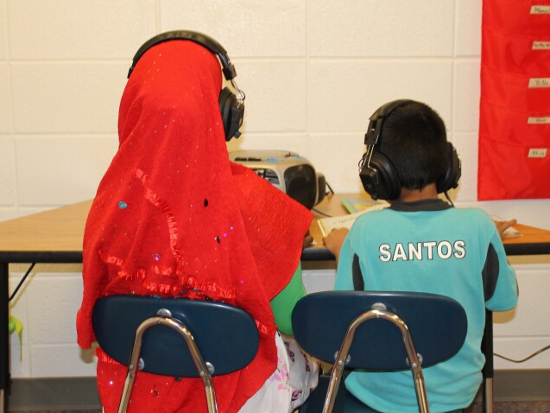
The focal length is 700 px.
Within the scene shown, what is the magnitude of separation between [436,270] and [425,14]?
1.23 m

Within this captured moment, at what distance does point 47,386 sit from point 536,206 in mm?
1821

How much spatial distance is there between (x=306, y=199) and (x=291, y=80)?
590mm

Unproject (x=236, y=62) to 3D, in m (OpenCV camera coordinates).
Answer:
(-0.13, -0.47, 2.30)

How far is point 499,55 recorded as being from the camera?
2.25 metres

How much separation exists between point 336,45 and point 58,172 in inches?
40.2

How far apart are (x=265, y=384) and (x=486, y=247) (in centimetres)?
51

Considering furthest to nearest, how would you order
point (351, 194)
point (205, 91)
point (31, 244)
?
point (351, 194) → point (31, 244) → point (205, 91)

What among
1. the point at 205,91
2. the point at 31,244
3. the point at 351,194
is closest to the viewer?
the point at 205,91

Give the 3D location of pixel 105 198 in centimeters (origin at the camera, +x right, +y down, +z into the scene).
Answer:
(-30, -1, 125)

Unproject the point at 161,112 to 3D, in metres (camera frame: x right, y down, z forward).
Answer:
(-0.18, -0.15, 1.12)

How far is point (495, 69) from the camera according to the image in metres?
2.26

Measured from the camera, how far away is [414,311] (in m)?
1.20

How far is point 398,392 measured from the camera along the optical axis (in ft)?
4.56

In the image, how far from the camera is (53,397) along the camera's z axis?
2.50 meters

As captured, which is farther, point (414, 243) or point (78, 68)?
point (78, 68)

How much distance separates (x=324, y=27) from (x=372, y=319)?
1318 millimetres

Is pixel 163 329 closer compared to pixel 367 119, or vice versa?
pixel 163 329

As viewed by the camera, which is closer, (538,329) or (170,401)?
(170,401)

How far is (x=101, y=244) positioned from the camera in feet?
4.04

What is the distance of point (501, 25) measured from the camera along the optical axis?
2.23 metres

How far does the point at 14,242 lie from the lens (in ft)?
5.32

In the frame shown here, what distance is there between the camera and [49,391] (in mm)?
2500
